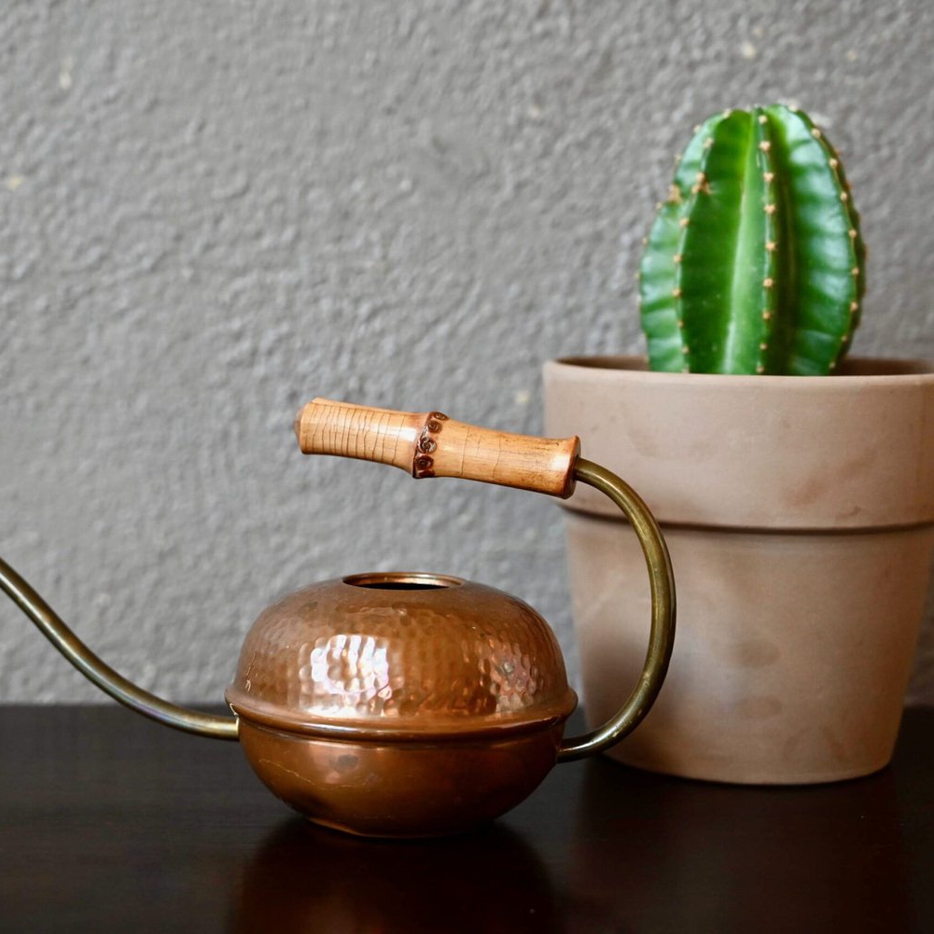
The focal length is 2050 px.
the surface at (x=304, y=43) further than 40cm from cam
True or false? True
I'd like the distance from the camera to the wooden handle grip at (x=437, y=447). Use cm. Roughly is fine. ~75cm
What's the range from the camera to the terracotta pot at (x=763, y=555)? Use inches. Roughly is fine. ~31in
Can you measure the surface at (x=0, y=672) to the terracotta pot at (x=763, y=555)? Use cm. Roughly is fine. ~36cm
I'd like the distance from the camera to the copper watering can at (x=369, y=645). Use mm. ~715mm
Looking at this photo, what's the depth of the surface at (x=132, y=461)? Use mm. ~935mm
